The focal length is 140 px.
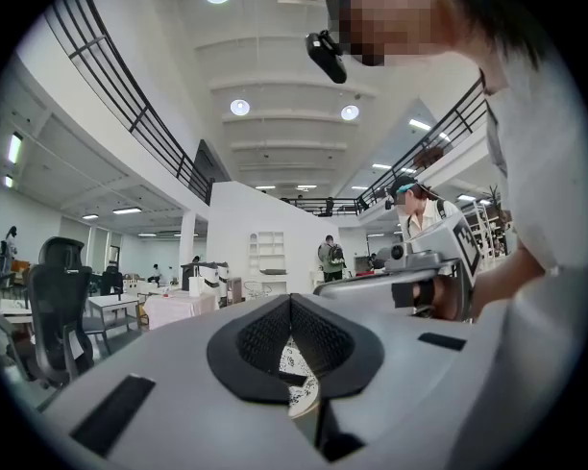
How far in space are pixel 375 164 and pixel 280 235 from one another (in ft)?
18.557

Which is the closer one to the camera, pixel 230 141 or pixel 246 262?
pixel 246 262

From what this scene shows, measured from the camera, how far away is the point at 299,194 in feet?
26.839

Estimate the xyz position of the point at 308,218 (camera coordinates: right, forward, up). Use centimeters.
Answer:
(43.0, 412.7, 47.0)

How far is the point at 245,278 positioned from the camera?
3.575 metres

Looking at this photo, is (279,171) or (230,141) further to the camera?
(279,171)

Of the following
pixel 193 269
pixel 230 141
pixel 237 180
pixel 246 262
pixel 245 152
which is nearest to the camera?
pixel 193 269

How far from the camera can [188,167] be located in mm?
2896

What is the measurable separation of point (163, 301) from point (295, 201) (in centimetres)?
557.0

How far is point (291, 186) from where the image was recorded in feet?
25.625

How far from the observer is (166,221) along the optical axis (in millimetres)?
3978

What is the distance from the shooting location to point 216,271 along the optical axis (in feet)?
8.611

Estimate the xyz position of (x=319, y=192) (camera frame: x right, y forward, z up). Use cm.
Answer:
(150.3, 821.5, 248.0)

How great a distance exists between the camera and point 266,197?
4.097m

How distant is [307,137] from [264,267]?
5237mm

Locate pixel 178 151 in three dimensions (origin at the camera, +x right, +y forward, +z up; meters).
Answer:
(-2.623, 2.438, 1.877)

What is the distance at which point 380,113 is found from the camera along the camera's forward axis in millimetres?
3521

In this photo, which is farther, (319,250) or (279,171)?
(279,171)

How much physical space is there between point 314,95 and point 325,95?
0.342m

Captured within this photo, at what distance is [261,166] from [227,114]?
2.954 metres

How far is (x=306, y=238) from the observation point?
3976 millimetres

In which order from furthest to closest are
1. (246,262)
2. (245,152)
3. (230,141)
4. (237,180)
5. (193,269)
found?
(237,180) → (245,152) → (230,141) → (246,262) → (193,269)

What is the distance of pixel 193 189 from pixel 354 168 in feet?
20.692
